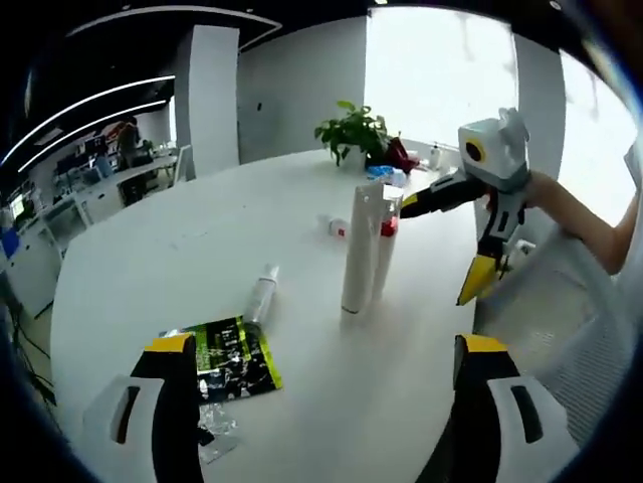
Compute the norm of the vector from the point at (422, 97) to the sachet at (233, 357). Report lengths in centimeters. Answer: 258.0
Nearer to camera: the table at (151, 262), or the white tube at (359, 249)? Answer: white tube
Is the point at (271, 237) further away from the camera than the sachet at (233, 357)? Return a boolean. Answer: true
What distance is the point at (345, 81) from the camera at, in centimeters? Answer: 204.9
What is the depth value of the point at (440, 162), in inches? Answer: 50.9
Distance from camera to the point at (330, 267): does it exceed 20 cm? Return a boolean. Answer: true
